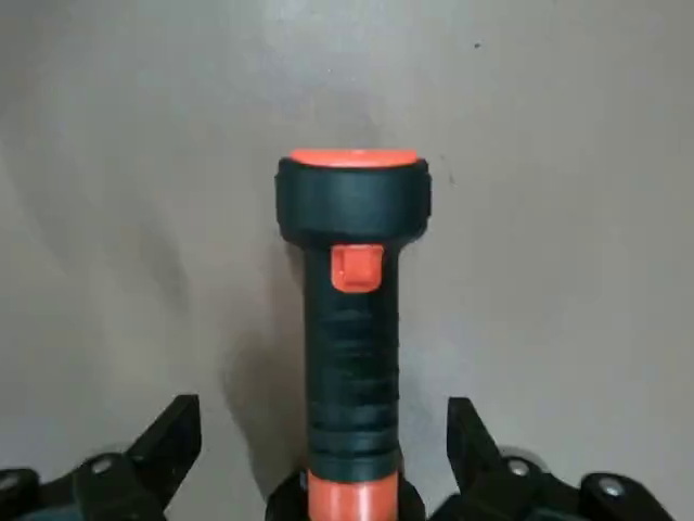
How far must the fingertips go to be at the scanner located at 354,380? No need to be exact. around 3 cm
